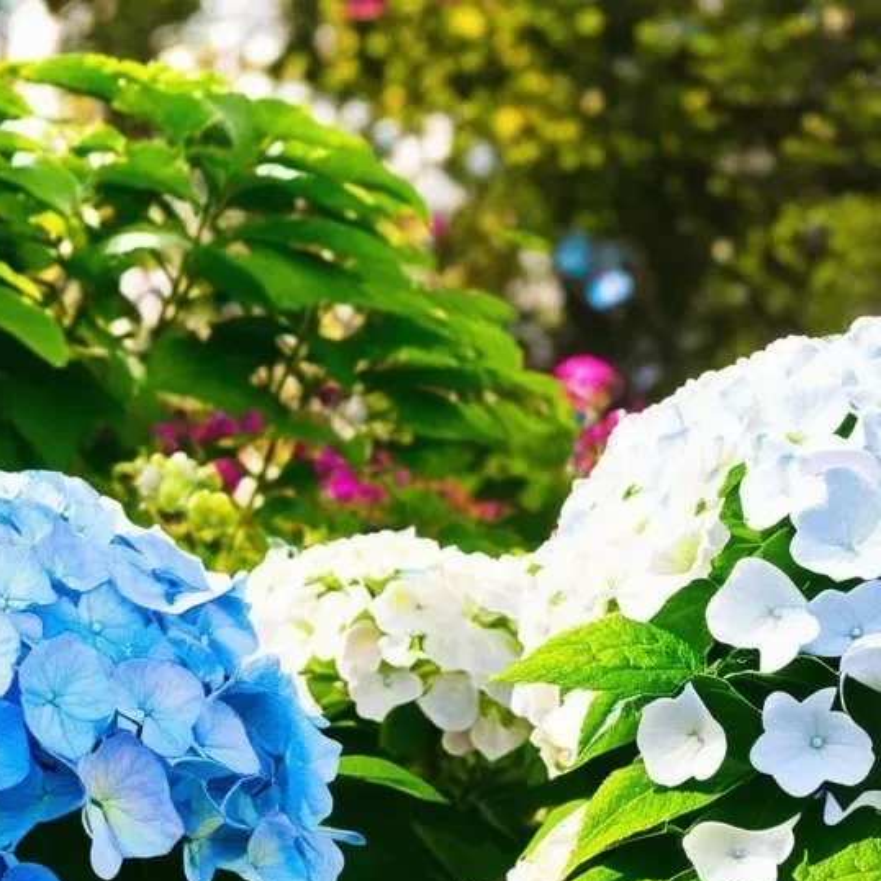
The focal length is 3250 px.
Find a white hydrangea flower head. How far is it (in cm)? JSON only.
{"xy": [402, 631], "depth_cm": 96.6}
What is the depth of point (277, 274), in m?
1.261
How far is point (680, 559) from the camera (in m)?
0.837
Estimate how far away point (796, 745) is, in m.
0.777
